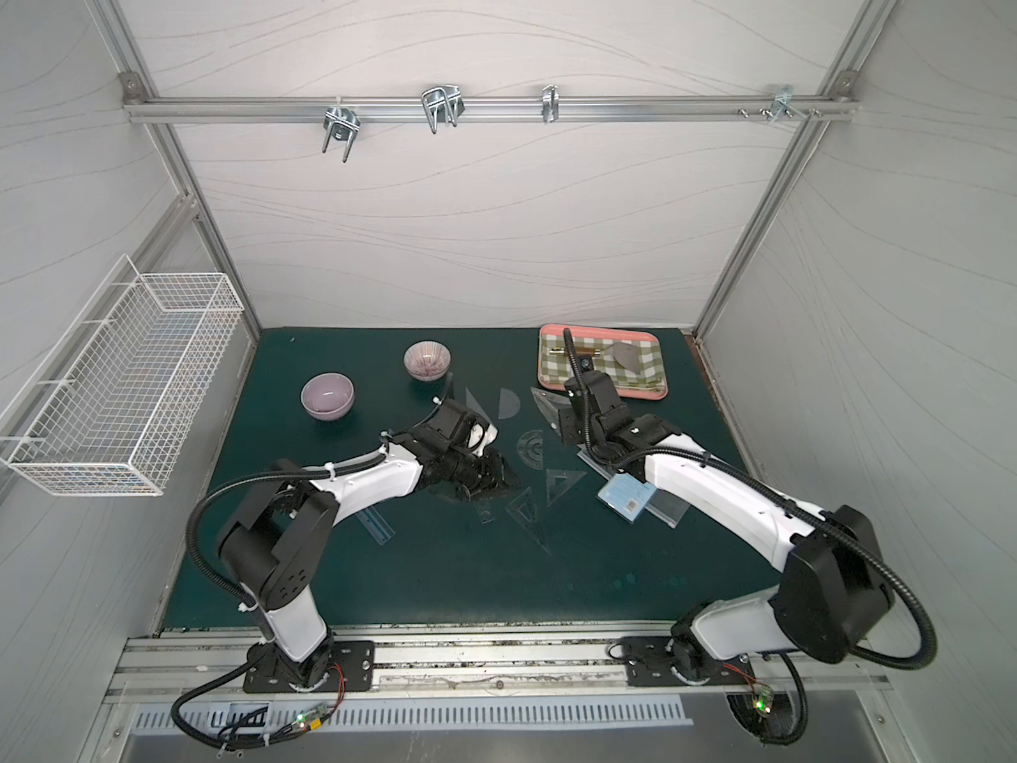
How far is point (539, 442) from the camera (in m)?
1.033
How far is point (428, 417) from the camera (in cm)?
74.0
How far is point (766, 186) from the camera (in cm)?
96.5
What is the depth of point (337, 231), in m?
1.046
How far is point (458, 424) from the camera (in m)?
0.721
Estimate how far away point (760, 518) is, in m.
0.473
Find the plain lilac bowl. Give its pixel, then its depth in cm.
(326, 396), 107.3 cm
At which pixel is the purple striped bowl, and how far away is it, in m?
(427, 361), 1.155 m
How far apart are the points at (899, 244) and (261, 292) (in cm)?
126.1
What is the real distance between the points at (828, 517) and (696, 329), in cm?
89.2
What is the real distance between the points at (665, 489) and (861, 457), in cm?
46.9
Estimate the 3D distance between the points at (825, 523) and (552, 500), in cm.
52.6
